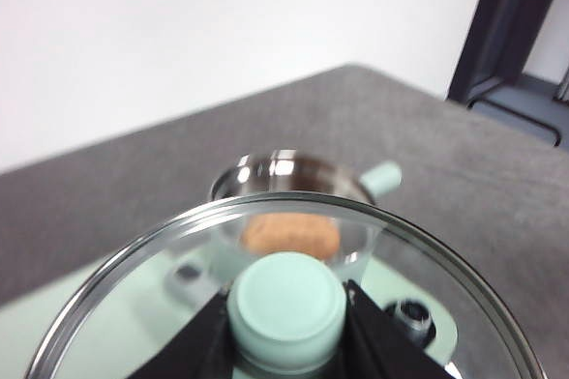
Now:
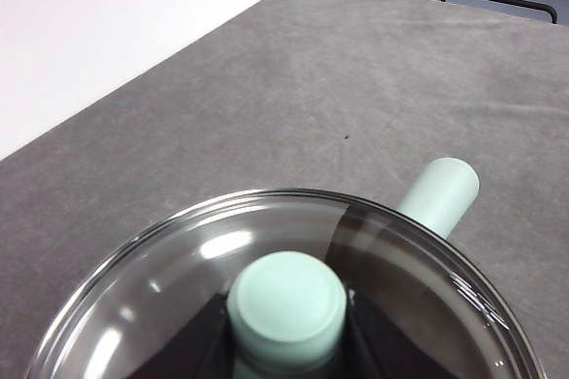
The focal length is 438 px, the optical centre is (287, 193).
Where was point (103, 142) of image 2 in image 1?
[203, 131]
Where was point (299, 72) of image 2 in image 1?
[334, 121]
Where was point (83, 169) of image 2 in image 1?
[190, 143]
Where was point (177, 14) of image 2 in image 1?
[265, 68]
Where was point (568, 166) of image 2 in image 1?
[484, 211]
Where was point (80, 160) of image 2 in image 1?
[189, 138]
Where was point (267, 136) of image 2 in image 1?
[304, 152]
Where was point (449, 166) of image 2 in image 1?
[390, 167]
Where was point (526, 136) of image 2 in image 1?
[466, 190]
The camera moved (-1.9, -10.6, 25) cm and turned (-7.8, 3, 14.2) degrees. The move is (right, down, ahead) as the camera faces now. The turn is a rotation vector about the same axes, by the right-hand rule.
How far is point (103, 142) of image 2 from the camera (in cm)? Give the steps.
In image 1: (203, 131)
Lens distortion: small
With the camera's turn undone = (203, 131) rotated by (7.8, -3, -14.2) degrees = (156, 95)
Disparity in x = 156 - 103 = 53 px
Pixels from centre = 156 - 287 = -131 px
Depth = (focal length * move right - pixels from centre * move ahead) / disparity = (438 * (-1.9) - (-131) * 25) / 53 = (-832.2 - (-3275)) / 53 = 2442.8 / 53 = 46.1 cm
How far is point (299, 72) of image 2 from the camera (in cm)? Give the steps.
In image 1: (334, 121)
Lens distortion: small
With the camera's turn undone = (334, 121) rotated by (7.8, -3, -14.2) degrees = (285, 52)
Disparity in y = 52 - 72 = -20 px
Pixels from centre = 52 - 193 = -141 px
Depth = (focal length * move down - pixels from centre * move ahead) / disparity = (438 * (-10.6) - (-141) * 25) / (-20) = (-4642.8 - (-3525)) / (-20) = -1117.8 / (-20) = 55.9 cm
